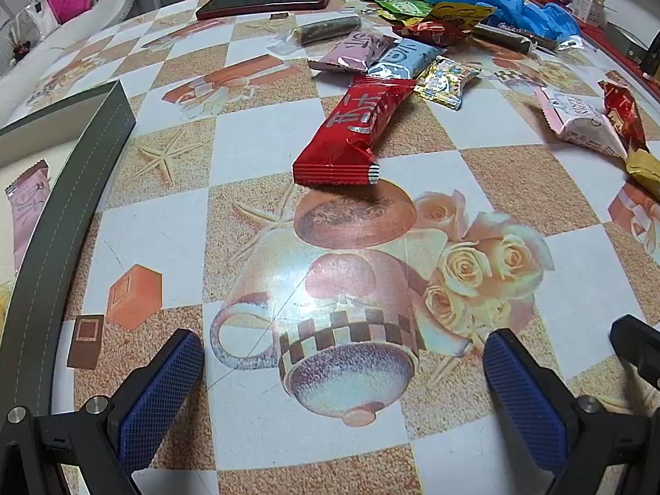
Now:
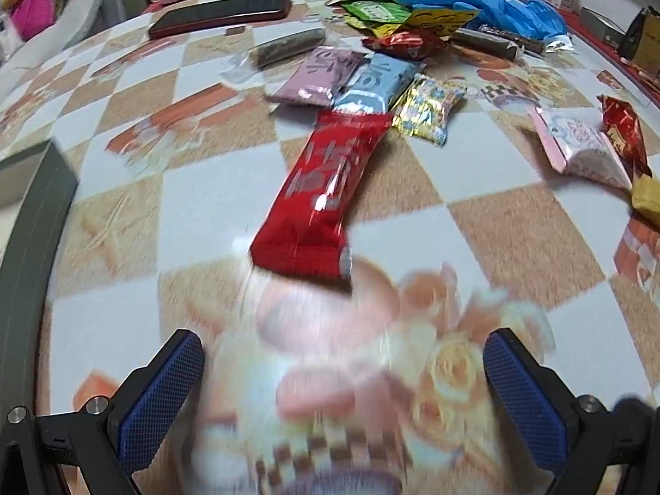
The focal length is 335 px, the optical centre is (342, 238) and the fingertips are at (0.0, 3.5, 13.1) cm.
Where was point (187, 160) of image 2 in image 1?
[238, 108]
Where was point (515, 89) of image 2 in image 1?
[525, 75]
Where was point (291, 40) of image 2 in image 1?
[330, 24]
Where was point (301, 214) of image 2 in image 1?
[338, 138]
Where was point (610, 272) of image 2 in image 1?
[604, 219]
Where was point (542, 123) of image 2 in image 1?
[545, 98]
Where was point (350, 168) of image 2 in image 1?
[380, 111]
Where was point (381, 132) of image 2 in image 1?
[406, 92]
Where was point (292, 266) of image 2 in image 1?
[328, 178]
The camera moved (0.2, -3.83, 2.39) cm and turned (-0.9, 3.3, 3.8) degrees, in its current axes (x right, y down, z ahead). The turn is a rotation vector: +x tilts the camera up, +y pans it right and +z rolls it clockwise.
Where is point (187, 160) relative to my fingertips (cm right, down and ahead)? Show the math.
In image 1: (238, 108)
Lens distortion: too large to triangulate
Depth ≈ 16.2 cm
Right of the camera ≈ -8.3 cm
Down from the camera ≈ -4.1 cm
From the fingertips = (right, down, depth) − fingertips = (-8.3, -4.1, 16.2) − (0.0, 3.5, 13.1) = (-8.3, -7.6, 3.1) cm
Between the fingers? no
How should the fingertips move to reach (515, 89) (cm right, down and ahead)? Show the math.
In image 1: (525, 75)
Lens distortion: too large to triangulate
Depth ≈ 20.8 cm
Right of the camera ≈ 12.9 cm
Down from the camera ≈ -11.1 cm
From the fingertips = (right, down, depth) − fingertips = (12.9, -11.1, 20.8) − (0.0, 3.5, 13.1) = (12.9, -14.6, 7.7) cm
Between the fingers? no
